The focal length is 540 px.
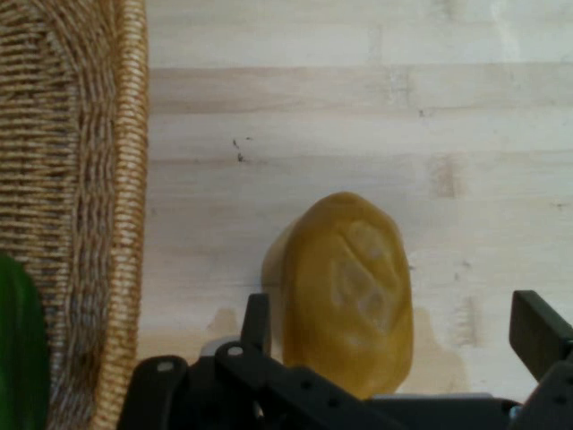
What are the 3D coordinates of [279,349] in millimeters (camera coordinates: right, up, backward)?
(-3, -61, -246)

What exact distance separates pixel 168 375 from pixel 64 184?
0.539ft

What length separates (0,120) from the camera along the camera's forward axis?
0.260 meters

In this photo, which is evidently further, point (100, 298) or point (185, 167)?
point (185, 167)

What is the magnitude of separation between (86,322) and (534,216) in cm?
21.5

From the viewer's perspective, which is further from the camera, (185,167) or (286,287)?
(185,167)

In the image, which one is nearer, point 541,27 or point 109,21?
point 109,21

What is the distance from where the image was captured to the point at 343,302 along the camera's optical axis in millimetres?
203

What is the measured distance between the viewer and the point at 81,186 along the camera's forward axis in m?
0.253

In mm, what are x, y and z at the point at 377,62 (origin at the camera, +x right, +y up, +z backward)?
(47, 79, -281)

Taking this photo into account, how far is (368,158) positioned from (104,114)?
0.422ft

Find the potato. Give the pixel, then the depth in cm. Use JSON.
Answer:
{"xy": [350, 290], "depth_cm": 20.4}

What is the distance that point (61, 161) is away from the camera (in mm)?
256

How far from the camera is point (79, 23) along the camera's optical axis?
26.6 centimetres

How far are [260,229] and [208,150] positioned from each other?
48 mm

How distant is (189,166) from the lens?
265mm

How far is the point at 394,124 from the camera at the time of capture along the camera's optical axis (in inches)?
10.79

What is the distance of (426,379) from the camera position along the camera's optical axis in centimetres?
24.8
